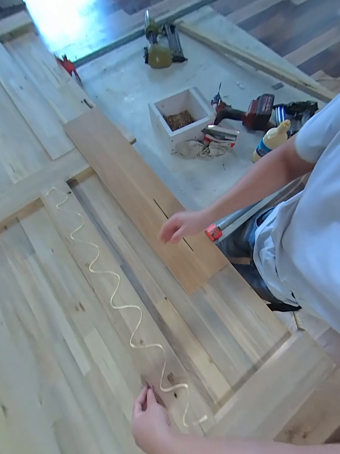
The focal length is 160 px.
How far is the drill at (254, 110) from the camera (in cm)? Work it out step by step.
Opposite edges: (210, 102), (271, 113)
Real size ≈ 26.0 cm
Size in pixels = sqrt((271 - 210)^2 + (113 - 102)^2) = 62 px
Depth = focal length * real size / size in pixels = 160 * 26.0 / 62 = 67.1 cm
